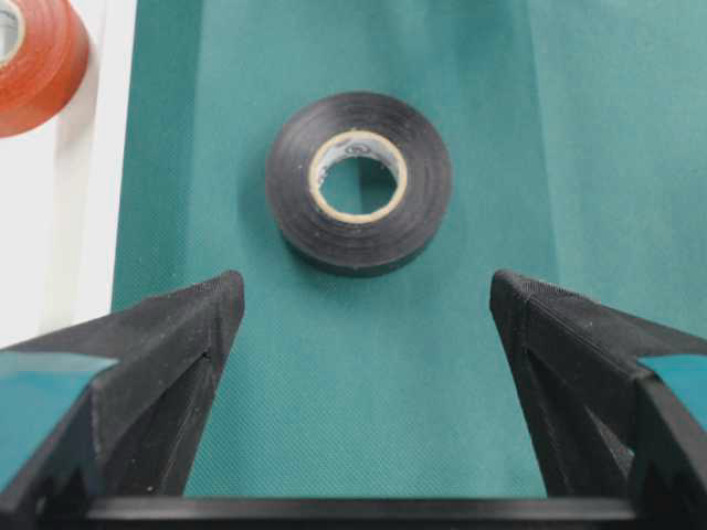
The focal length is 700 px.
The width across the black tape roll seen at (355, 124) works out to 68 mm.
Going straight from the red roll seen at (40, 77) to the black tape roll seen at (355, 124) covers 124 mm.
